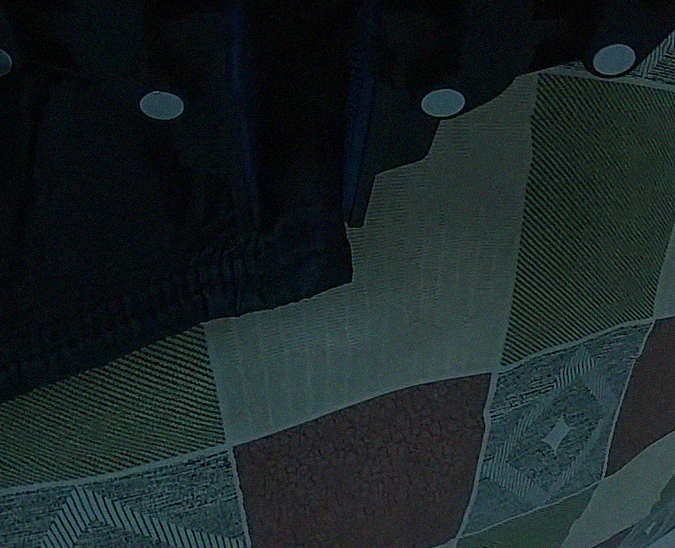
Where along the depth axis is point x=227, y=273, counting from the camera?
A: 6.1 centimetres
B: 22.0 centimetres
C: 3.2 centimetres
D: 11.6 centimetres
D: 11.6 centimetres

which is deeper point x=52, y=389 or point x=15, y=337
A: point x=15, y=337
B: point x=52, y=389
B: point x=52, y=389

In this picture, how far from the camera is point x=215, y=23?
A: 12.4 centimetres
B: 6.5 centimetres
B: 6.5 centimetres

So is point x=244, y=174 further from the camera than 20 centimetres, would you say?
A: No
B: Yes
A: No

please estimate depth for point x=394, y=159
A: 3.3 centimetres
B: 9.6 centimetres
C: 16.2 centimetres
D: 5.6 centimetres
B: 9.6 centimetres

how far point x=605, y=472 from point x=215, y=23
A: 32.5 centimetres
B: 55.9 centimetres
A: 32.5 centimetres

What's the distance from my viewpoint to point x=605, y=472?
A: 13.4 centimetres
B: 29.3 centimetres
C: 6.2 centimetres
B: 29.3 centimetres

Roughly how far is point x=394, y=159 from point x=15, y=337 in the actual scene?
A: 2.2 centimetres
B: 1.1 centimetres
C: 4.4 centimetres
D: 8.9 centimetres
D: 8.9 centimetres

